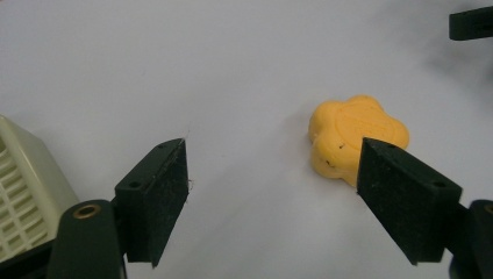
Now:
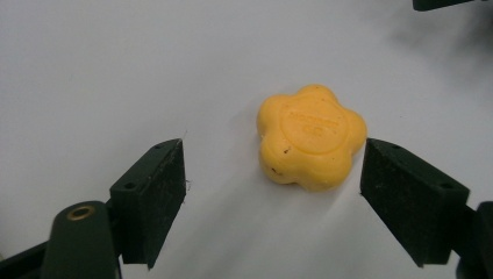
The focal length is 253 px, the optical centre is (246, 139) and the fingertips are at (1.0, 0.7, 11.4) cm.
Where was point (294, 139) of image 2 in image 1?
[347, 137]
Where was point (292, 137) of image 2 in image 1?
[346, 136]
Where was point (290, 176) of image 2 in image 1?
[341, 169]
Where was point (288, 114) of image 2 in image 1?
[342, 117]
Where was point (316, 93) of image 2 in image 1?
[366, 102]
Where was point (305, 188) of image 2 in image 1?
[349, 184]
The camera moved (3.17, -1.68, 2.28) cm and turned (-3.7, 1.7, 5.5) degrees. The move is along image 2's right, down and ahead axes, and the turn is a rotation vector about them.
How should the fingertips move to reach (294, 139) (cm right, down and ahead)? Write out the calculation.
In image 1: (347, 137)
Lens distortion: small
With the camera's turn undone = (347, 137) rotated by (3.7, -1.7, -5.5) degrees = (337, 112)
Disparity in x = 337 - 294 = 43 px
Pixels from centre = 337 - 246 = 91 px
Depth = (focal length * move right - pixels from centre * move ahead) / disparity = (253 * 3.17 - 91 * 2.28) / 43 = (802.01 - 207.48) / 43 = 594.53 / 43 = 13.8 cm
Right of the camera = (x - centre x) * depth / focal length = (294 - 246) * 13.8 / 253 = 2.6 cm
Down from the camera = (y - centre y) * depth / focal length = (139 - 139) * 13.8 / 253 = 0.0 cm
From the fingertips = (right, down, depth) - fingertips = (2.6, 0.0, 13.8) - (1.0, 0.7, 11.4) = (1.6, -0.7, 2.4) cm
Between the fingers? no
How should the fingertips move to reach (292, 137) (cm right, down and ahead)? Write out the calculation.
In image 1: (346, 136)
Lens distortion: small
With the camera's turn undone = (346, 136) rotated by (3.7, -1.7, -5.5) degrees = (336, 111)
Disparity in x = 336 - 292 = 44 px
Pixels from centre = 336 - 246 = 90 px
Depth = (focal length * move right - pixels from centre * move ahead) / disparity = (253 * 3.17 - 90 * 2.28) / 44 = (802.01 - 205.2) / 44 = 596.81 / 44 = 13.6 cm
Right of the camera = (x - centre x) * depth / focal length = (292 - 246) * 13.6 / 253 = 2.5 cm
Down from the camera = (y - centre y) * depth / focal length = (137 - 139) * 13.6 / 253 = -0.1 cm
From the fingertips = (right, down, depth) - fingertips = (2.5, -0.1, 13.6) - (1.0, 0.7, 11.4) = (1.5, -0.8, 2.2) cm
Between the fingers? no
